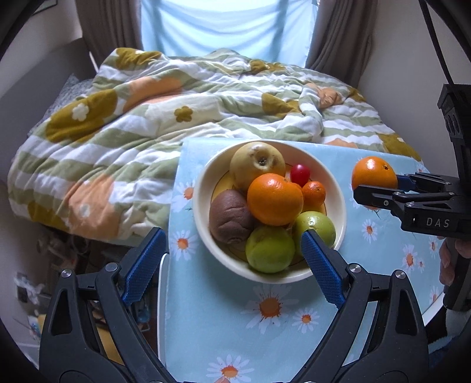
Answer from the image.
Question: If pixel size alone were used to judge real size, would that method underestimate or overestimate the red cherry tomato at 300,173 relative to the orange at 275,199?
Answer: Underestimate.

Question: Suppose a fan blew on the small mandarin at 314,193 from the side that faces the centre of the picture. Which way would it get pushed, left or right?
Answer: Right.

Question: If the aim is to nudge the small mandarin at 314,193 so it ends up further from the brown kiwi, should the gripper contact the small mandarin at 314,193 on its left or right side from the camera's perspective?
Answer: Left.

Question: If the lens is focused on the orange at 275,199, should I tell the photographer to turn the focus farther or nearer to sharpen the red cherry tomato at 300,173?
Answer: Farther.

